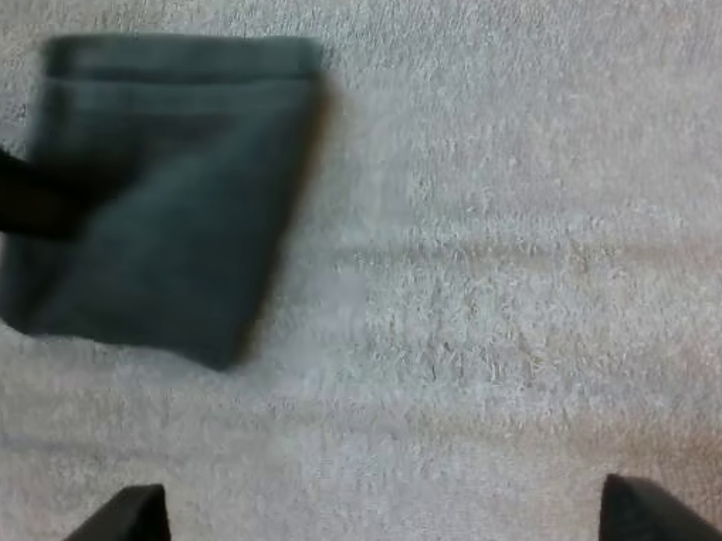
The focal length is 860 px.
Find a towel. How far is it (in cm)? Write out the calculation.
Position in the image: (183, 131)
Edges: (127, 343), (189, 37)
Size in pixels = sqrt((189 - 127)**2 + (343 - 37)**2) = 312 px
Real size ~ 14.7 cm
Depth = focal length * real size / size in pixels = 860 * 14.7 / 312 = 40.5 cm
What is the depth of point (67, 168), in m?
0.42
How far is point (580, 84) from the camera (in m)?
0.33
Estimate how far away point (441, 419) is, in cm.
33.1
